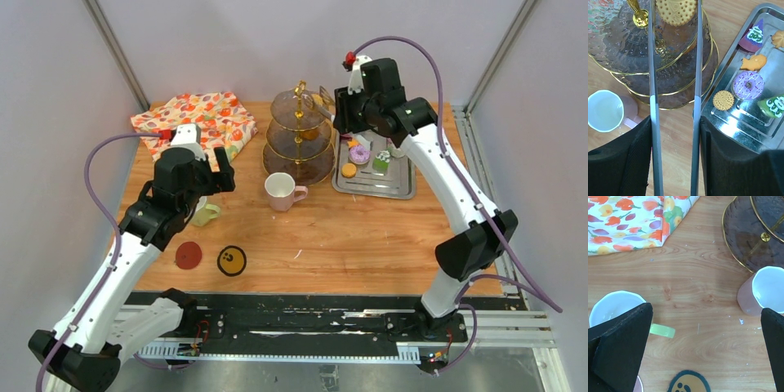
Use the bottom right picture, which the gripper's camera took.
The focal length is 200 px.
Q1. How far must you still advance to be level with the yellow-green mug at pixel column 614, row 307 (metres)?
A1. 0.091 metres

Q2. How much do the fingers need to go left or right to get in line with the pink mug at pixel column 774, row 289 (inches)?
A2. right by 5.0 inches

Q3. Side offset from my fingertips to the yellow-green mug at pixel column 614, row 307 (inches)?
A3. left by 6.0 inches

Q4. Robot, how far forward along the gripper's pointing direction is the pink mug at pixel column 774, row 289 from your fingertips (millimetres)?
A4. 155 millimetres

